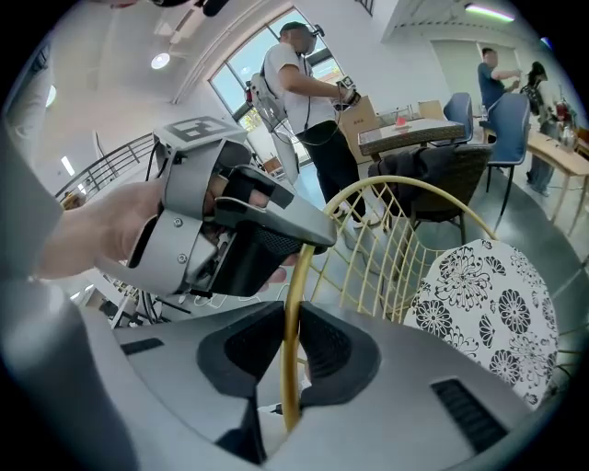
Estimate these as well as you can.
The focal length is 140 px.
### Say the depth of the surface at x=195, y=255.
9.4cm.

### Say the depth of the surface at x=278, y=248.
12.2cm.

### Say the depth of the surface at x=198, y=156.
8.6cm.

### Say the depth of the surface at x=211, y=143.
9.0cm.

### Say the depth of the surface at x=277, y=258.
12.7cm.

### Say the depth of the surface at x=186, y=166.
8.4cm.

